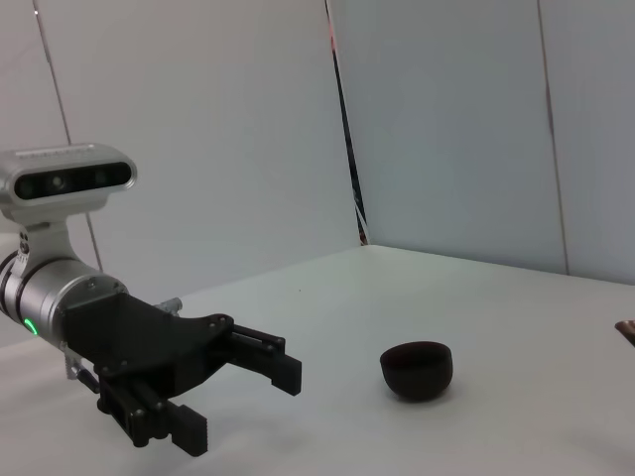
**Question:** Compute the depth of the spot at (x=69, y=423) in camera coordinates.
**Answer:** 19.4 inches.

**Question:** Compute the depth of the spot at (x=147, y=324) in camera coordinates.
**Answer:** 14.0 inches.

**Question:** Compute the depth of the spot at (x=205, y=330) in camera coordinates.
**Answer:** 14.3 inches.

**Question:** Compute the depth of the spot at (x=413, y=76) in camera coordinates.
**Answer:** 30.8 inches.

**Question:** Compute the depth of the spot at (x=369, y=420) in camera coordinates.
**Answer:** 16.3 inches.

